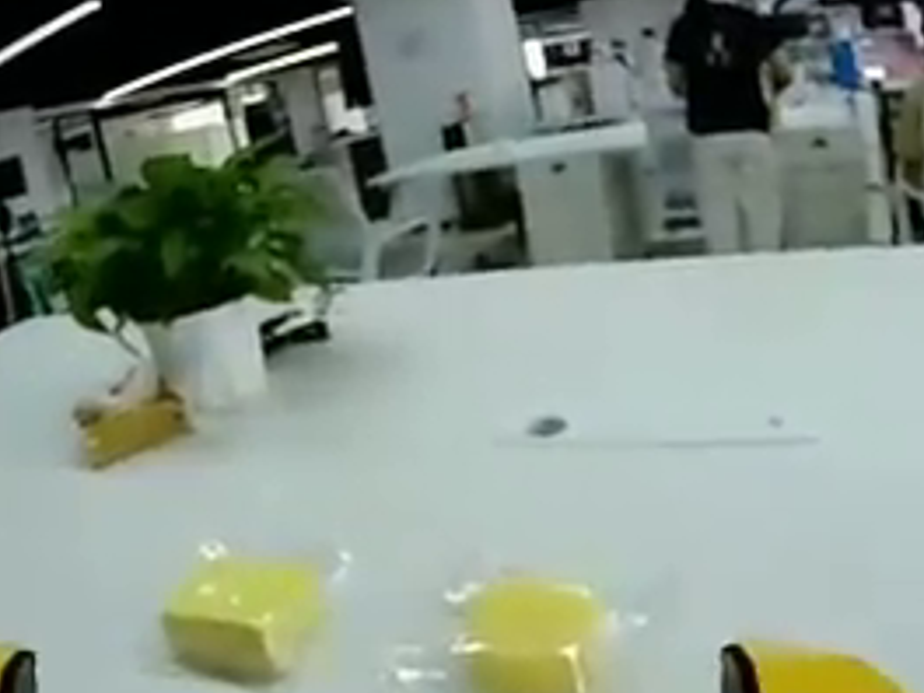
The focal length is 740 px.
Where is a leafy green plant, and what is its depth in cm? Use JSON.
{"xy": [190, 239], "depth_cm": 83.3}
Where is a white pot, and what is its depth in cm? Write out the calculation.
Location: (208, 355)
Edge pixels: (162, 375), (259, 346)
Span in the image = √((259 − 162)² + (375 − 346)²) = 101 px
Real span ≈ 13.0 cm
Distance from the camera = focal length × real span / span in the image = 740 × 13.0 / 101 = 95.2 cm
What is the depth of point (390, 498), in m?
0.620
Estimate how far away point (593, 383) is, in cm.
75.4
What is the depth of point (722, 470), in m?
0.529
